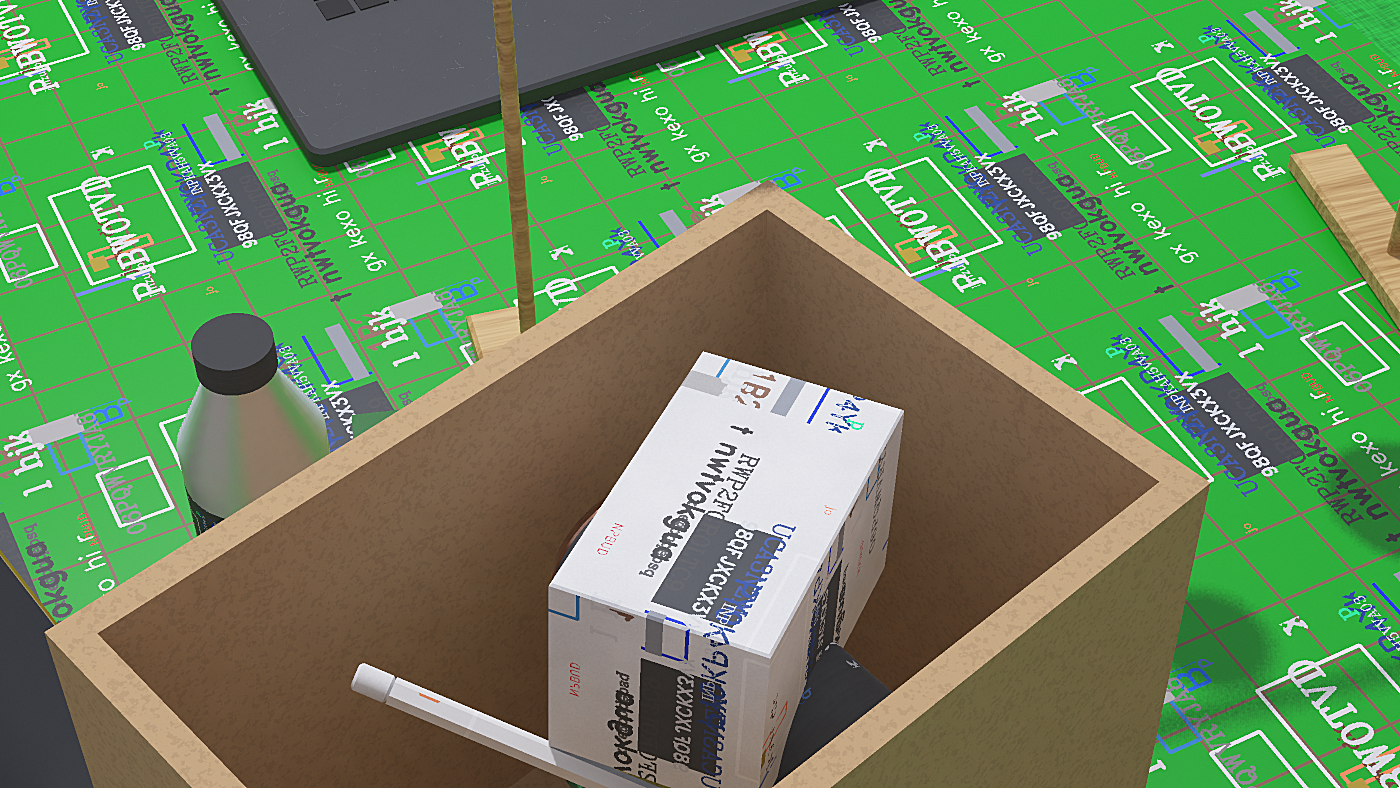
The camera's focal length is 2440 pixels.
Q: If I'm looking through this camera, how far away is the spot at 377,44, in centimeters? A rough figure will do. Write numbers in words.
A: One hundred twenty-six centimetres
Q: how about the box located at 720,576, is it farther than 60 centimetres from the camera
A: Yes
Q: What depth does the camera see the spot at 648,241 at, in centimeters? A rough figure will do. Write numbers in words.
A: One hundred seventeen centimetres
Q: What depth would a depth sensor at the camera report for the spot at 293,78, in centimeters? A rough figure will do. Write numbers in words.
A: One hundred twenty-four centimetres
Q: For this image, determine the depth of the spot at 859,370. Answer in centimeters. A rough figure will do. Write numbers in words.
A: Eighty-seven centimetres
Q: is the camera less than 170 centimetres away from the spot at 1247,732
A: Yes
